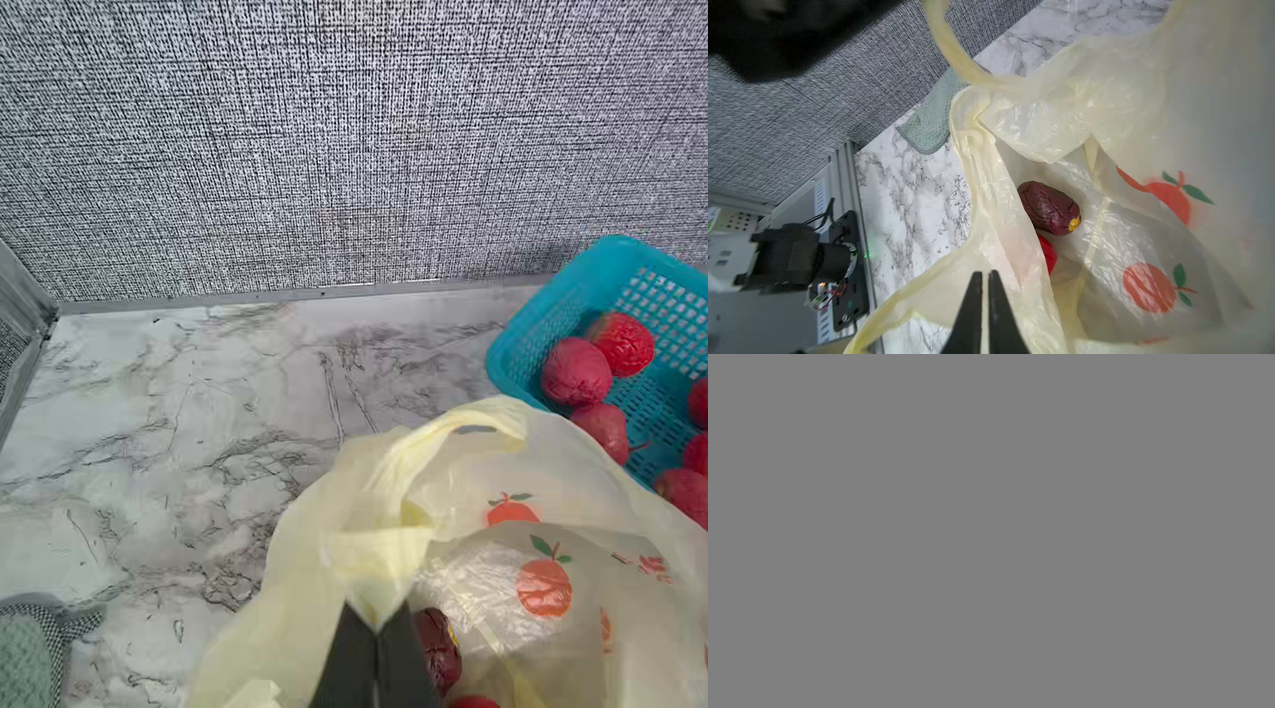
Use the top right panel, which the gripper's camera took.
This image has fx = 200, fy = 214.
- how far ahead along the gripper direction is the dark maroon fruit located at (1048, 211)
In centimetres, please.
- 13 cm
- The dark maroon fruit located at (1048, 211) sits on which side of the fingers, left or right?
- Right
